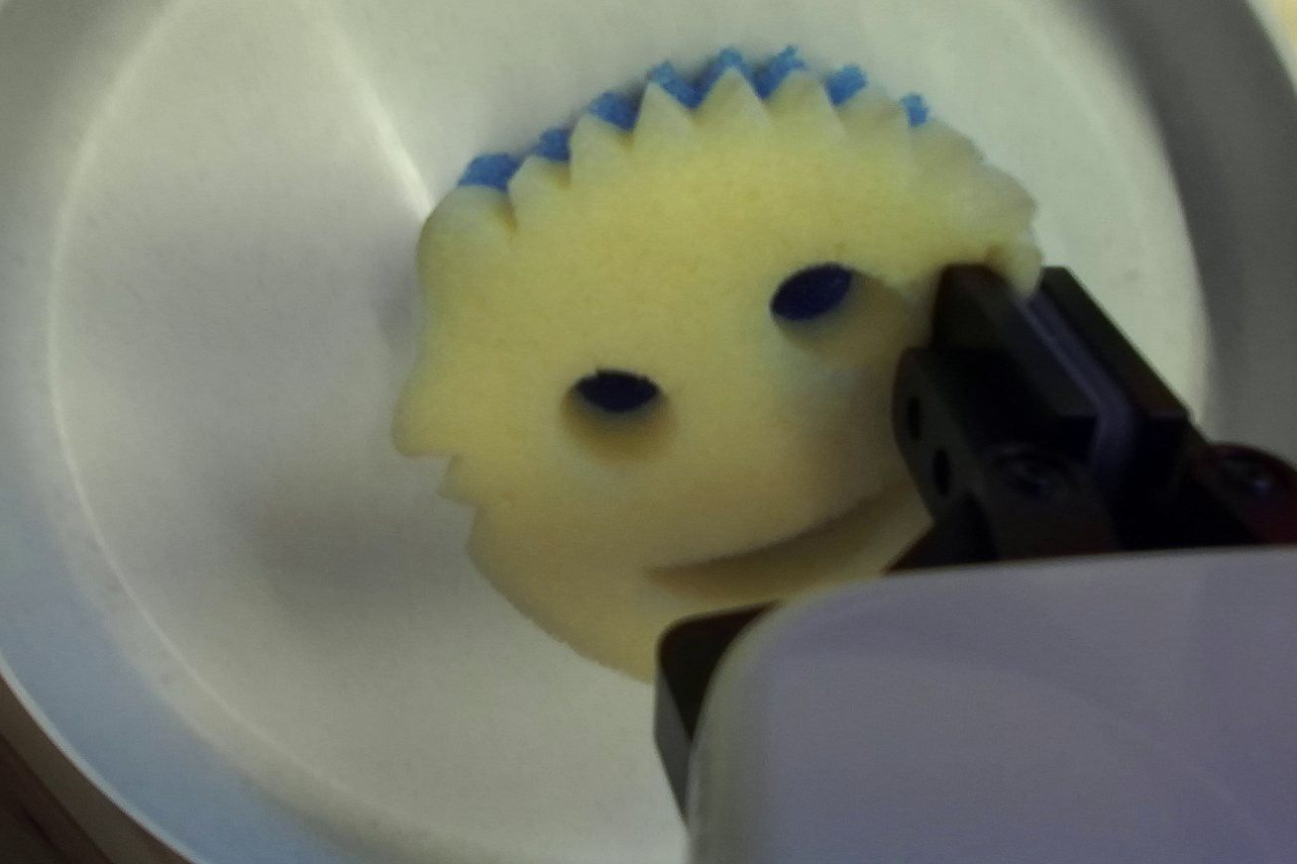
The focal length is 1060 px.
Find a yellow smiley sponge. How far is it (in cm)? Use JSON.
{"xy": [682, 268], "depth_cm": 15.1}
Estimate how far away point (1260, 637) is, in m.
0.073
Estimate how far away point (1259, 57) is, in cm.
15.7
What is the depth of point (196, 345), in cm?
20.2
